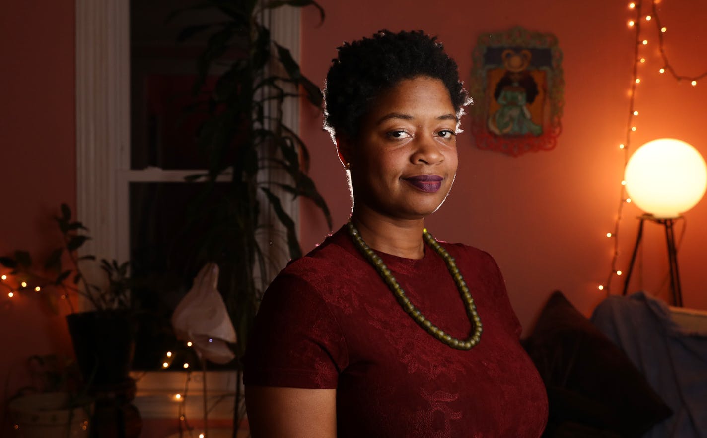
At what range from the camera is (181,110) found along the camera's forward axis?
3188 mm

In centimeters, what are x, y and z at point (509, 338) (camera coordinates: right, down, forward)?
(26, 20, 118)

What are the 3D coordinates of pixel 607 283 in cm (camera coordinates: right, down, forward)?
(114, 29, 312)

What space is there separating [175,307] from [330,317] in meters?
2.48

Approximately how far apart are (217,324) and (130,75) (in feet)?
4.38

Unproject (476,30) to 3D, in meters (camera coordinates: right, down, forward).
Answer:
(0.54, -0.83, 3.07)

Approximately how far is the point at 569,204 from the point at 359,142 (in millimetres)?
2240

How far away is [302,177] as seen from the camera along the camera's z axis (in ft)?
9.38

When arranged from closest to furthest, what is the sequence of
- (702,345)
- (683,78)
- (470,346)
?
(470,346)
(702,345)
(683,78)

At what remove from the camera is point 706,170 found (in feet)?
9.12

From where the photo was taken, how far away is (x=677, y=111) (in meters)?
3.08

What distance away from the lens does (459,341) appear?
105cm

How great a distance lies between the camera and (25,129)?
307 centimetres

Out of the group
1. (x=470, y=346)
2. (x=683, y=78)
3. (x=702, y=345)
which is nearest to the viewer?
(x=470, y=346)

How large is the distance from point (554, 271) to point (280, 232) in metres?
1.24

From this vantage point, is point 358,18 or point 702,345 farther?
point 358,18

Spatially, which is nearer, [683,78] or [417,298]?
[417,298]

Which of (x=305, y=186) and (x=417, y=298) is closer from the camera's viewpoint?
(x=417, y=298)

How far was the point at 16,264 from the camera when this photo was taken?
9.82ft

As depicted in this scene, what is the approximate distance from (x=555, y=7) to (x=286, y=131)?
131 cm

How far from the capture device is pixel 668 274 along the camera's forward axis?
3.11 metres

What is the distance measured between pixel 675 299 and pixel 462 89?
7.15 ft

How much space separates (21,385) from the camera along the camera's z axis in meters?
3.11
